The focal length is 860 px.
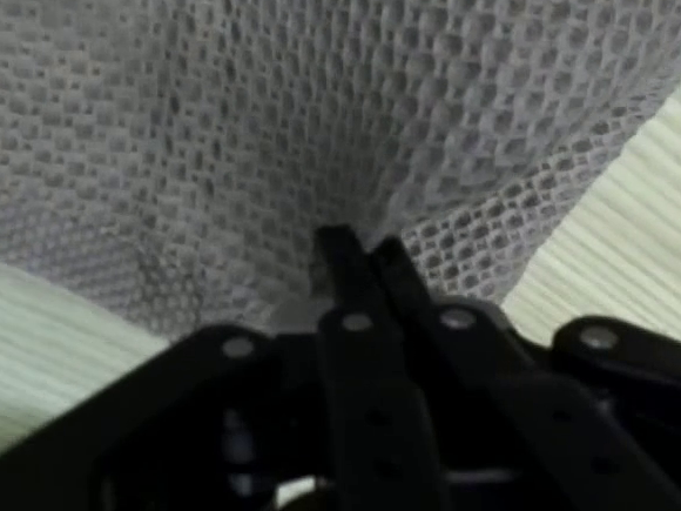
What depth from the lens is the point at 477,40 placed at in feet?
0.535

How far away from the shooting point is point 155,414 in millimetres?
105

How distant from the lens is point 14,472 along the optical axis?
0.093 m

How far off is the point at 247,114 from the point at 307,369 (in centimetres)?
7.8

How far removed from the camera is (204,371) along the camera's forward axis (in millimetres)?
114

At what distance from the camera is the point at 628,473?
0.093 metres

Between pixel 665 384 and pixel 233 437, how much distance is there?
5.6 centimetres

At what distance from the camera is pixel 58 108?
0.186 meters

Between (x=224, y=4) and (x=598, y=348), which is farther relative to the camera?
(x=224, y=4)

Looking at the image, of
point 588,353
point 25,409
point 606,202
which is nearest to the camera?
point 588,353

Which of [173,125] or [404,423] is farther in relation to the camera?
[173,125]

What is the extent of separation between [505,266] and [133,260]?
8.6cm

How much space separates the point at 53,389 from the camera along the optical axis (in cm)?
22.1

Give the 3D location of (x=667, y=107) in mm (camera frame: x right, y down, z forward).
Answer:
(91, -43, 259)

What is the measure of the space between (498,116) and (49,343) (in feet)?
0.415

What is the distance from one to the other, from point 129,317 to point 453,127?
0.320 ft

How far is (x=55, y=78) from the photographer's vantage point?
18.5 centimetres

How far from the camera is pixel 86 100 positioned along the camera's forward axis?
0.614ft

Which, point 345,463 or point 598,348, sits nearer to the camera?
point 345,463

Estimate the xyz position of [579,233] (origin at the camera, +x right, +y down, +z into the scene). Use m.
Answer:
(0.068, -0.007, 0.263)

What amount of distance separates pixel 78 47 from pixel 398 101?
74 mm

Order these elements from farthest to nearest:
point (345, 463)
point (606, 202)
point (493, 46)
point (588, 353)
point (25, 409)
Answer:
1. point (606, 202)
2. point (25, 409)
3. point (493, 46)
4. point (588, 353)
5. point (345, 463)

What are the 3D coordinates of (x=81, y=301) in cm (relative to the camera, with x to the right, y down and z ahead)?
(-6.7, 1.2, 21.6)
